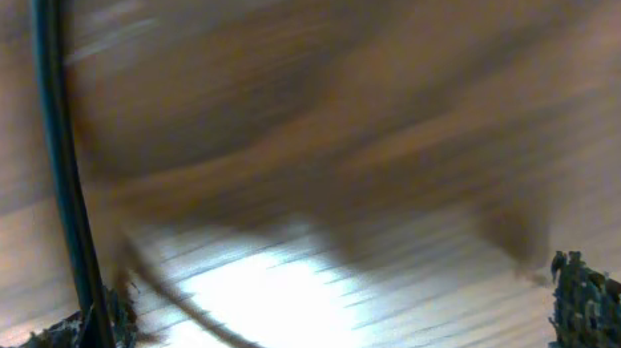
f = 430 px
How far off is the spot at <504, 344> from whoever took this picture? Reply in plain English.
4.4 inches or so.
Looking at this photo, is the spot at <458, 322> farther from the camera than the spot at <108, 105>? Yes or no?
Yes.
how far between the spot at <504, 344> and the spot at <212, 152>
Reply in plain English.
3.5 inches or so.
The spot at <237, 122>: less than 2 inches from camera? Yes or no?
No.
